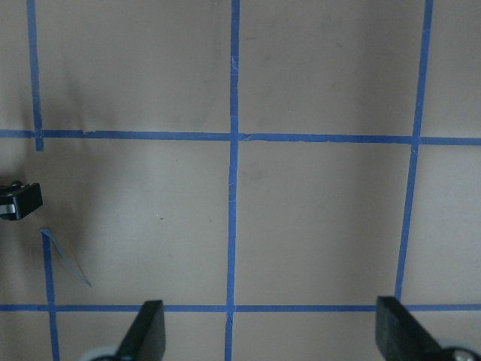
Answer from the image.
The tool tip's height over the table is 0.31m.
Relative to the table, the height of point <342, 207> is 0.00m.
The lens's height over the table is 0.45m.
